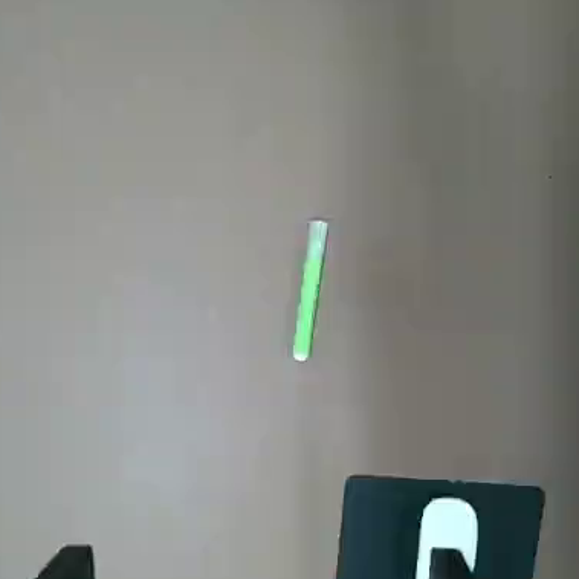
Centering the tool tip on the green pen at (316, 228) calls for a sideways translation of 1.9cm right.
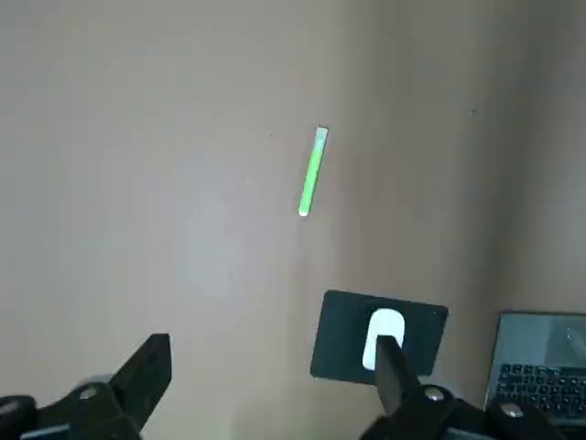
Centering the tool tip on the green pen calls for a sideways translation of 3.4cm right.
